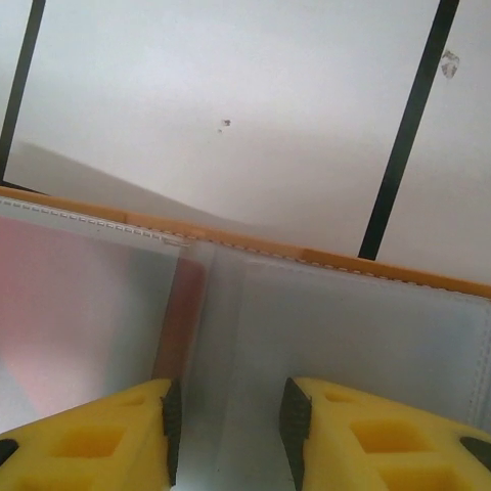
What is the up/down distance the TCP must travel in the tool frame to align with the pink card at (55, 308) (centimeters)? Jog 1.7 centimetres up.
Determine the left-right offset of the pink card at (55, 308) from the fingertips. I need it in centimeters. Maybe 4.3 centimetres left.
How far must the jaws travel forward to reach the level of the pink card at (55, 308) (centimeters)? 1.1 centimetres ahead.
